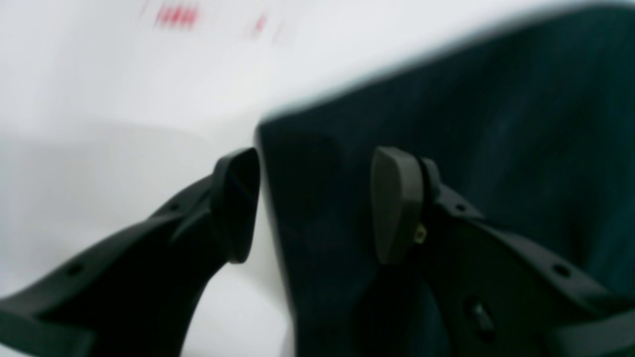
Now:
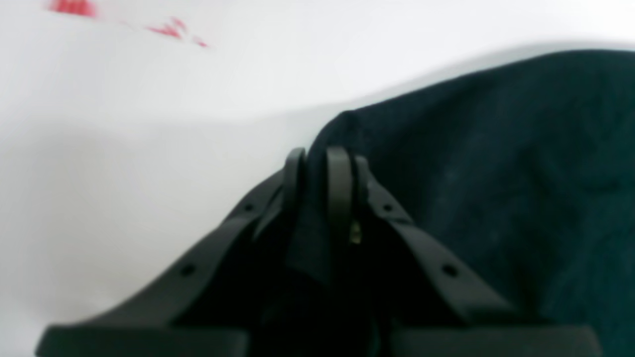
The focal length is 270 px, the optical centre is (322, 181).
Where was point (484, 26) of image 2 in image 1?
out of view
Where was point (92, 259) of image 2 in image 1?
hidden
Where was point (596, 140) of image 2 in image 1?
out of view
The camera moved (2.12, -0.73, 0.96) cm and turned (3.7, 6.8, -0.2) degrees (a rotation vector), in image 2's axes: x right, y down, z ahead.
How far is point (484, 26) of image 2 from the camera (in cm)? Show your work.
Match in image 1: out of view, so can't triangulate
Depth by eye ~ 15.2 cm
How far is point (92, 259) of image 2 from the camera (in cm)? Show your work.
Match in image 1: hidden, so can't triangulate
Depth by eye ~ 13.4 cm
